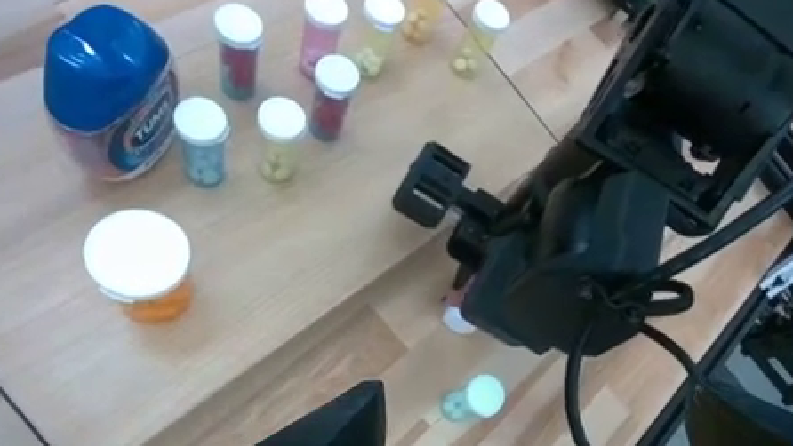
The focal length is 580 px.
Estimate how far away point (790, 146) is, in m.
0.653
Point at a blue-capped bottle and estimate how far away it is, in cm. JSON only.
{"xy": [109, 71], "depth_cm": 27.1}
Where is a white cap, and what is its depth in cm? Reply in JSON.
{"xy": [136, 246], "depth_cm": 27.6}
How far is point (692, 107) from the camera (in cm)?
24.1
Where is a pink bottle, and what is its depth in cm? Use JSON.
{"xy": [313, 43], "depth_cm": 38.1}
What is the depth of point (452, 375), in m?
0.441
